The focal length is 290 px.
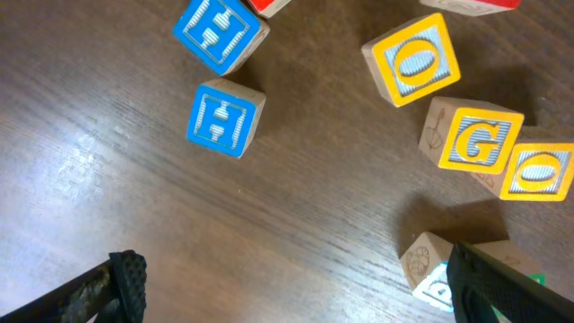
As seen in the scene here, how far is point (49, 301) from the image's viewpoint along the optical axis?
2.58 inches

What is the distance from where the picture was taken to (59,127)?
0.189 meters

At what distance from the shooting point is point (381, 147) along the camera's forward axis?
173 millimetres

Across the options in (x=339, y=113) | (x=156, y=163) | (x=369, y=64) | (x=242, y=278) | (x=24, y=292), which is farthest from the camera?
(x=24, y=292)

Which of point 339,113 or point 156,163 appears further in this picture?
point 156,163

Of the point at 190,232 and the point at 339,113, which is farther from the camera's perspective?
the point at 190,232

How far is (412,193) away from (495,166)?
0.051 meters

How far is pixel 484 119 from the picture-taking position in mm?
133

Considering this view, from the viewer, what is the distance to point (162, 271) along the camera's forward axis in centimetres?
22.5

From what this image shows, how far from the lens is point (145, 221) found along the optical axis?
0.687 ft

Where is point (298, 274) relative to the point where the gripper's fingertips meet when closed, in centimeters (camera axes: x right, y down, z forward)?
(0.9, 4.9, 11.9)

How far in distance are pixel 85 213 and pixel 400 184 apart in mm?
222

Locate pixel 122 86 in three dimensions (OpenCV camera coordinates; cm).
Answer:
(-10.0, -4.6, 17.5)

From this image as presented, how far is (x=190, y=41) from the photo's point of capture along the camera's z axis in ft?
0.432

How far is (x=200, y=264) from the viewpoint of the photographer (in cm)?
21.9

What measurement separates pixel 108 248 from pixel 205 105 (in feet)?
0.518

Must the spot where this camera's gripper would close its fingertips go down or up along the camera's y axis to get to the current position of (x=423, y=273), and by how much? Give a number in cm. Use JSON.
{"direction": "down", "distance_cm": 3.2}

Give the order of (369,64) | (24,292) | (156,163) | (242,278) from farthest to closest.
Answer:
(24,292), (242,278), (156,163), (369,64)

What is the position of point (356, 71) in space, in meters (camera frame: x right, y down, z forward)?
(0.038, -0.050, 0.159)

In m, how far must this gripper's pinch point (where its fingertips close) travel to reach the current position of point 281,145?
0.095

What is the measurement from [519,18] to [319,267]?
0.186m

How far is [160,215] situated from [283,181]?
9.3 cm

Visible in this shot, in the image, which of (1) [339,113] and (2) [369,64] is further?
(1) [339,113]

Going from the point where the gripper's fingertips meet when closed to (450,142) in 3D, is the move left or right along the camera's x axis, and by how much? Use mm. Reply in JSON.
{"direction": "right", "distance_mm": 78}

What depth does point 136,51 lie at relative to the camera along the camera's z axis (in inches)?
6.55

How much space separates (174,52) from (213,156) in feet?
0.213

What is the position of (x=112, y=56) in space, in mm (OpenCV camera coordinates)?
(-102, -62, 169)
